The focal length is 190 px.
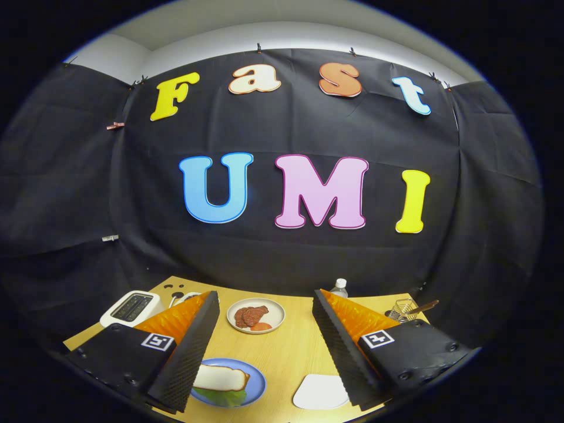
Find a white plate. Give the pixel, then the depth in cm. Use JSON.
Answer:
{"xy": [256, 316], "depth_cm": 54.1}

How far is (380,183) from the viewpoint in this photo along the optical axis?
2.189ft

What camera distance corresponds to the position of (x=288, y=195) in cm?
70.7

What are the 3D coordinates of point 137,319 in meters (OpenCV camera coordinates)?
(-0.336, 0.289, 0.283)

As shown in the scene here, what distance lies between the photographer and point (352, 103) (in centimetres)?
62.5

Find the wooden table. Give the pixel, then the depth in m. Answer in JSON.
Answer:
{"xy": [292, 352], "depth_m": 0.400}

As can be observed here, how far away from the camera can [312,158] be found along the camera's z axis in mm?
680

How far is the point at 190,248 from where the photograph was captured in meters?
0.787

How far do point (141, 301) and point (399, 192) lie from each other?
3.197 feet

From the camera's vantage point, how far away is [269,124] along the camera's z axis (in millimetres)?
674

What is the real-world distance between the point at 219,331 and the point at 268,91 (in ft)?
3.385

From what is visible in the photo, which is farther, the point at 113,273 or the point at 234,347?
the point at 113,273

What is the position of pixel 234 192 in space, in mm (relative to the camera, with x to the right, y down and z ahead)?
(-184, -86, 724)

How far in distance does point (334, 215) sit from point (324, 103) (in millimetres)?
516

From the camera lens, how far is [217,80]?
0.653 meters

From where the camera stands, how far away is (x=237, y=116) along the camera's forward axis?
2.227 feet

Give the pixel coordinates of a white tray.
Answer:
[320,392]

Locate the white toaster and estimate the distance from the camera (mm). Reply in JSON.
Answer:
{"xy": [131, 307], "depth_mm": 326}

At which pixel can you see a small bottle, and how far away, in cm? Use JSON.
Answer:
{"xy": [338, 286], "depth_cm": 50.1}

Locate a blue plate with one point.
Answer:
(254,385)

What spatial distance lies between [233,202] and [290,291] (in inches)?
19.45

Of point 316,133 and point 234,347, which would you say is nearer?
point 234,347

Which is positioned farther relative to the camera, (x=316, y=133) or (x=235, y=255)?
(x=235, y=255)
